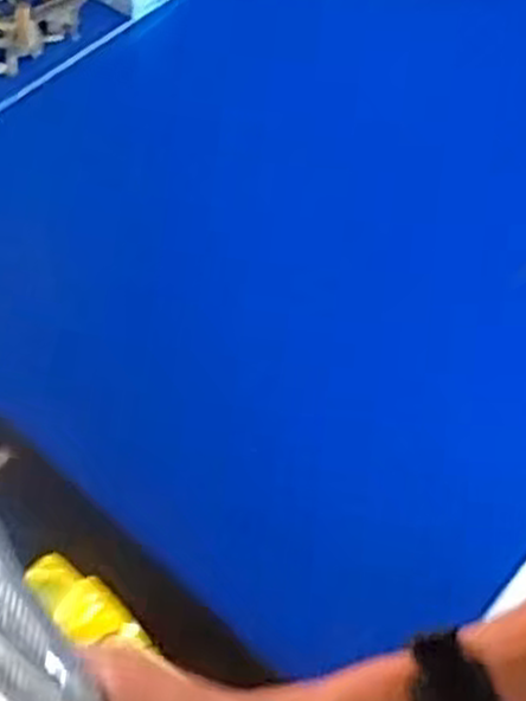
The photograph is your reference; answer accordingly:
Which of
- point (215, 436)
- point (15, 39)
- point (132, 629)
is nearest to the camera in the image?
point (132, 629)

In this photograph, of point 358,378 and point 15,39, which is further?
point 358,378

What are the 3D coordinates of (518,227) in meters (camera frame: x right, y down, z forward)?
(0.398, -0.193, 1.444)

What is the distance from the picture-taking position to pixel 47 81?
1094 mm

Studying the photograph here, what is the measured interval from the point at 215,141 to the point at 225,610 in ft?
2.293

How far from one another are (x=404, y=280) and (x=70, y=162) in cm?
56.7

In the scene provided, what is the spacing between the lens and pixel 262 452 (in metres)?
1.459

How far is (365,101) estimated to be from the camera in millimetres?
1377

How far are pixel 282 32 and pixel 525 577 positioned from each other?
837mm

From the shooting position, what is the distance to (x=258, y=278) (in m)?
1.416

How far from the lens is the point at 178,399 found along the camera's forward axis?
4.515 feet

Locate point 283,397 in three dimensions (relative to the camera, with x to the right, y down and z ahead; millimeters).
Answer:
(32, 73, 1469)

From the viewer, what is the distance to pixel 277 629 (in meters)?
1.414

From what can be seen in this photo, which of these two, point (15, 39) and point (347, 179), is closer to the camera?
point (15, 39)

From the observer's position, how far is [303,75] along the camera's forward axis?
134.0 cm

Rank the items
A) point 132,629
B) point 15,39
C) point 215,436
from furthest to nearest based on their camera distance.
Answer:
1. point 215,436
2. point 15,39
3. point 132,629

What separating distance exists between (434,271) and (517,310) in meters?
0.142

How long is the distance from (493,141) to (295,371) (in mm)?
466

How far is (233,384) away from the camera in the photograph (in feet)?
4.700

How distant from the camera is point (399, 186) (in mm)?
1430

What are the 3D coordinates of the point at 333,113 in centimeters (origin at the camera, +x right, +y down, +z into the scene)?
(10.7, -36.0, 137.8)

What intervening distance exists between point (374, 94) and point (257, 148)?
0.644 feet
